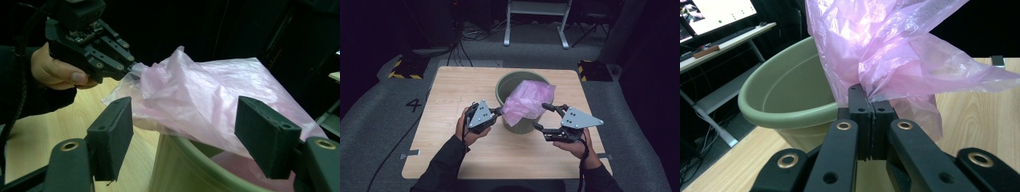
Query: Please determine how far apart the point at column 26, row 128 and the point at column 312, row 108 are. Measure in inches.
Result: 86.8 inches
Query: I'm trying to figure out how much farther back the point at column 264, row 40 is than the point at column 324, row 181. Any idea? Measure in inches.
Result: 56.1 inches
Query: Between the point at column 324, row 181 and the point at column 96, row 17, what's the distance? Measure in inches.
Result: 9.5 inches
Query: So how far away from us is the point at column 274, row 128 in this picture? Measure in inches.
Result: 2.7 inches
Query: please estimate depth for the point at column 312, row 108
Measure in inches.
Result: 68.2 inches
